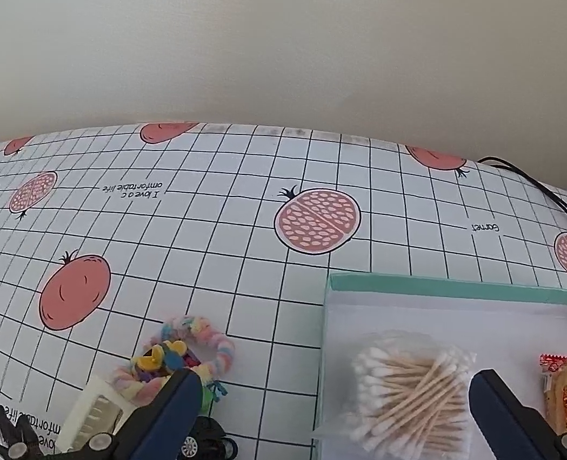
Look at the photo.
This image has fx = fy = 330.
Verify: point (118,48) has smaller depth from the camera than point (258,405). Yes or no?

No

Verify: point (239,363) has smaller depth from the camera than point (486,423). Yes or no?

No

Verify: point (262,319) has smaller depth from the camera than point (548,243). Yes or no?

Yes

